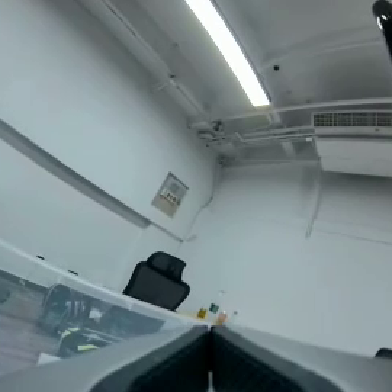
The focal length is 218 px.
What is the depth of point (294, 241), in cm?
254.5
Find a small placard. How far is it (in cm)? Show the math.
Location: (170, 192)
Endpoints: (161, 212), (179, 178)
Apparent size = sqrt((179 - 161)^2 + (212 - 178)^2) = 38 px
Physical size ≈ 57.0 cm
Distance = focal length * physical size / apparent size = 218 * 57.0 / 38 = 327.0 cm
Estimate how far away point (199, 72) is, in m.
2.532
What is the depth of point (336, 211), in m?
2.418
